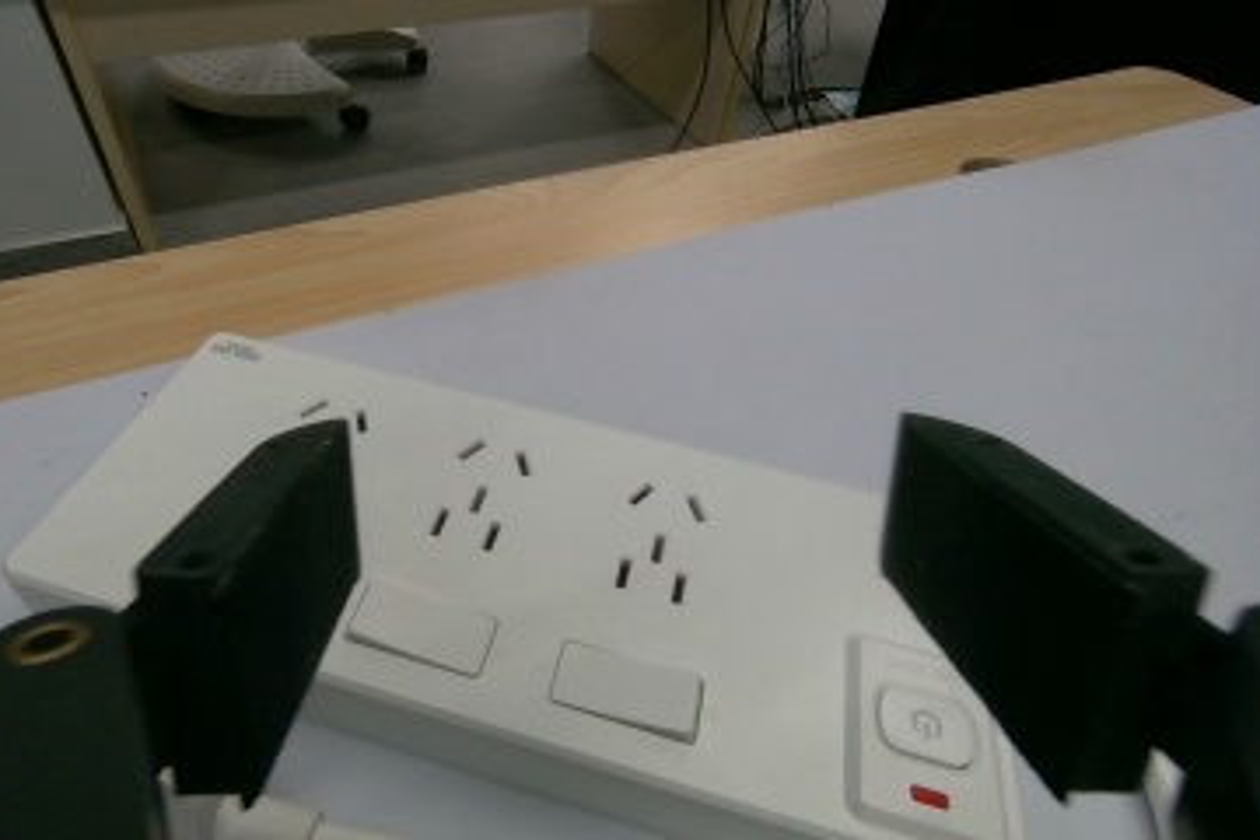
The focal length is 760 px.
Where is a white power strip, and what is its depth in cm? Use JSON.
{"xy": [628, 635], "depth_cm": 16.1}
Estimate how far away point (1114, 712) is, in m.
0.068
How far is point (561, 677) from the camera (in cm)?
15.3
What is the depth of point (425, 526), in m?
0.177
